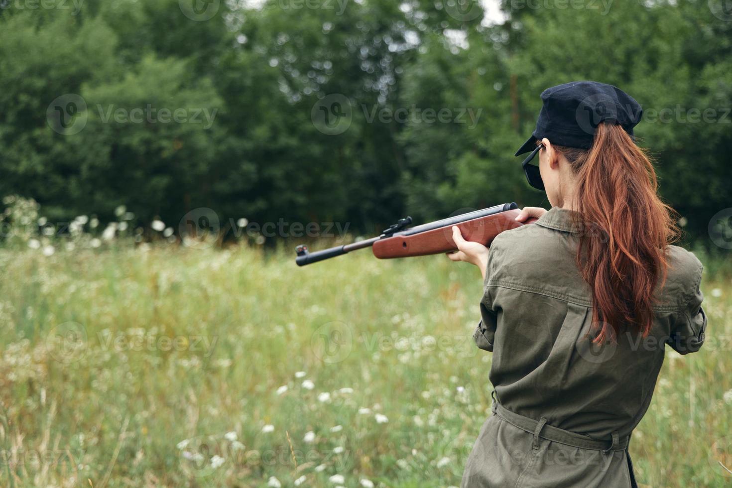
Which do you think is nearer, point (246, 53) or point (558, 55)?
point (558, 55)

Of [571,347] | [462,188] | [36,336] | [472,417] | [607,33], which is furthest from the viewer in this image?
[462,188]

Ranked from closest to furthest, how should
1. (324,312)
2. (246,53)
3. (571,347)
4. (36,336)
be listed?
(571,347) < (36,336) < (324,312) < (246,53)

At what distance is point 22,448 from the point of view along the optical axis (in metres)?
3.33

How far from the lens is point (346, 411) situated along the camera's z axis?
398cm

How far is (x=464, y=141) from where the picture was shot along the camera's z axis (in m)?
19.8

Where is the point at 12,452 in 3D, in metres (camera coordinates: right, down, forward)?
(-1.94, 1.14, 3.12)

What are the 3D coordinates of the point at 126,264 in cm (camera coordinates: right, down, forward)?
(-303, 26, 721)

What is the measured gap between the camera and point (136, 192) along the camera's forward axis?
18.6 meters

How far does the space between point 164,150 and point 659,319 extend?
18916 mm

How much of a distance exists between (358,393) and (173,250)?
209 inches

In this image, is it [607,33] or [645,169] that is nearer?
[645,169]

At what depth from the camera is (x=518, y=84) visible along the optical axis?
15758 millimetres

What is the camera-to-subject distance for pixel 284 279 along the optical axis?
767cm

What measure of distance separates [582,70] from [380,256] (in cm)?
1190

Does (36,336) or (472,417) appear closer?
(472,417)

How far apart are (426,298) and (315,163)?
2076 cm

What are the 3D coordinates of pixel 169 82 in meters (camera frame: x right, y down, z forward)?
(-6.61, -5.42, 19.22)

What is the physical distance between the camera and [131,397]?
173 inches

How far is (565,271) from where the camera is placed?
4.80ft

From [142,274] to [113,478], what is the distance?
12.5 feet

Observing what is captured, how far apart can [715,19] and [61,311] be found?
522 inches

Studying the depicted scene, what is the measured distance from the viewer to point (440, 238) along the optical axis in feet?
7.55
